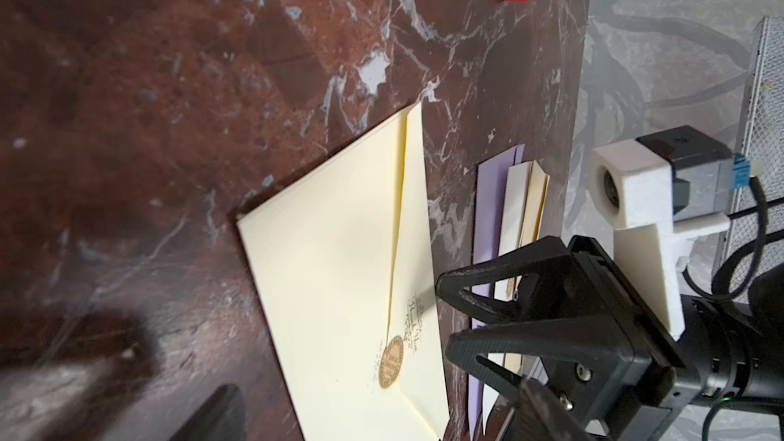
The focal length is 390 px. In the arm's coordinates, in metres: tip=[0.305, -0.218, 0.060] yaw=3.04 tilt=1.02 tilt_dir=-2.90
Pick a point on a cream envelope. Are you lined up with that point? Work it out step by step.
Cream envelope: pixel (337, 237)
Going straight down, the gripper lands at: (247, 338)
Offset right in the image ≈ 0.043 m
Offset up in the image ≈ 0.019 m
Image right, in the arm's axes = (cos(yaw), sin(yaw)) = (cos(3.04), sin(3.04)) = (-0.995, 0.101)
Image up, in the arm's axes = (-sin(yaw), cos(yaw)) = (-0.101, -0.995)
Move = offset right × image right + offset up × image up = 0.043 × (-0.995, 0.101) + 0.019 × (-0.101, -0.995) = (-0.045, -0.015) m
Target = tip + move = (0.305, -0.218) + (-0.045, -0.015) = (0.260, -0.233) m
Length of the move = √((-0.045)² + (-0.015)²) = 0.047 m
Lined up (within 0.02 m)? 0.047 ≥ 0.02, so no
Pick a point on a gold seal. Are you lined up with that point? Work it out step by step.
Gold seal: pixel (392, 355)
Going straight down, the gripper lands at: (247, 338)
Offset right in the image ≈ 0.086 m
Offset up in the image ≈ -0.053 m
Image right, in the arm's axes = (cos(yaw), sin(yaw)) = (cos(3.04), sin(3.04)) = (-0.995, 0.101)
Image up, in the arm's axes = (-sin(yaw), cos(yaw)) = (-0.101, -0.995)
Move = offset right × image right + offset up × image up = 0.086 × (-0.995, 0.101) + (-0.053) × (-0.101, -0.995) = (-0.080, 0.061) m
Target = tip + move = (0.305, -0.218) + (-0.080, 0.061) = (0.225, -0.157) m
Length of the move = √((-0.080)² + 0.061²) = 0.101 m
Lined up (within 0.02 m)? 0.101 ≥ 0.02, so no
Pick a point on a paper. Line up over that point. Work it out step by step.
Paper: pixel (493, 169)
Going straight down, the gripper lands at: (247, 338)
Offset right in the image ≈ 0.229 m
Offset up in the image ≈ 0.019 m
Image right, in the arm's axes = (cos(yaw), sin(yaw)) = (cos(3.04), sin(3.04)) = (-0.995, 0.101)
Image up, in the arm's axes = (-sin(yaw), cos(yaw)) = (-0.101, -0.995)
Move = offset right × image right + offset up × image up = 0.229 × (-0.995, 0.101) + 0.019 × (-0.101, -0.995) = (-0.230, 0.004) m
Target = tip + move = (0.305, -0.218) + (-0.230, 0.004) = (0.075, -0.214) m
Length of the move = √((-0.230)² + 0.004²) = 0.230 m
Lined up already (within 0.02 m)? 0.230 ≥ 0.02, so no
